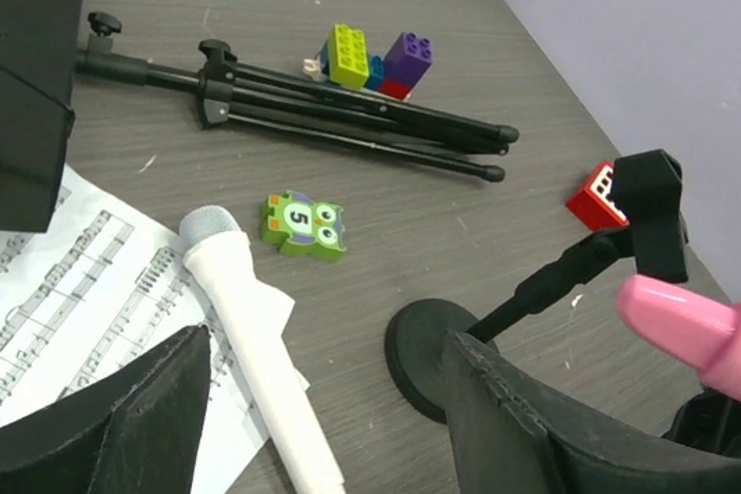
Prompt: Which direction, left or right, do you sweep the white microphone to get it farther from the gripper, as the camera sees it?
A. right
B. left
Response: B

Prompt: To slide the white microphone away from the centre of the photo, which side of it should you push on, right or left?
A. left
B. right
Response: B

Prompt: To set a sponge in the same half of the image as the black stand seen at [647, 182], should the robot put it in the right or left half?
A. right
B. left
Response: A

